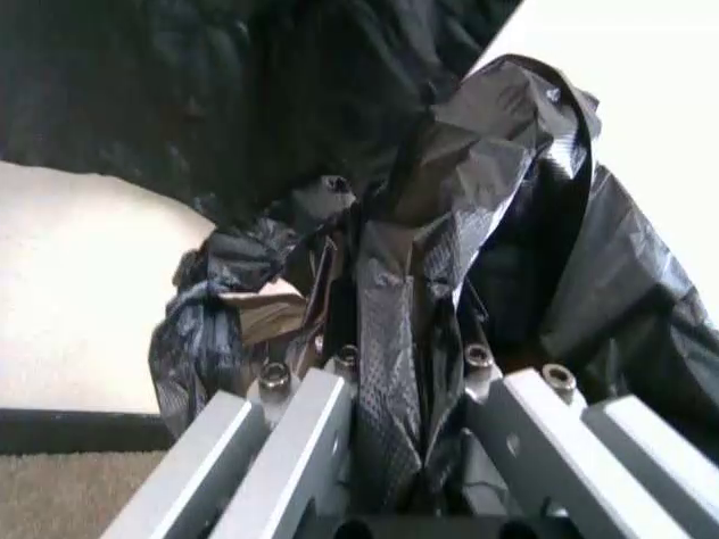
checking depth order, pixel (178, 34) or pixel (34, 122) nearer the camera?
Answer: pixel (34, 122)
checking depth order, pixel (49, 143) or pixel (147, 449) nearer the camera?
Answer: pixel (49, 143)
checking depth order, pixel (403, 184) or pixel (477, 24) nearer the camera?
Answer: pixel (403, 184)
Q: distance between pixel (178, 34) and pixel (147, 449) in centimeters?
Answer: 43.2 centimeters
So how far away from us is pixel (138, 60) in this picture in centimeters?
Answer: 23.6 centimeters
